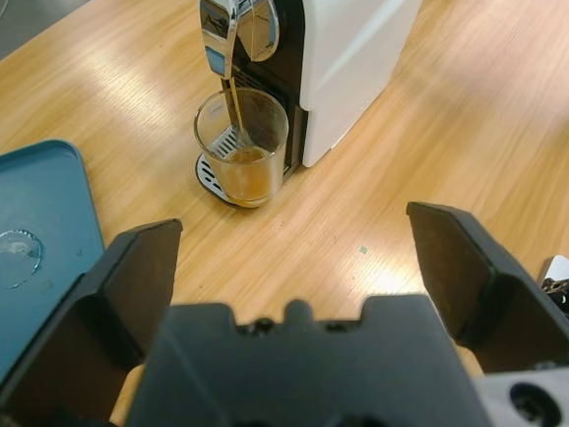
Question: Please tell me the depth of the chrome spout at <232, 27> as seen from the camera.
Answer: 183 millimeters

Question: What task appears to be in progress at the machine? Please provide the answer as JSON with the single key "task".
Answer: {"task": "dispensing coffee into a cup"}

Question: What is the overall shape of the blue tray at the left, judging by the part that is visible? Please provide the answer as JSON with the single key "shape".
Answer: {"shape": "rectangular with rounded corners"}

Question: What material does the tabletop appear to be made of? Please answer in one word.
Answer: Wood

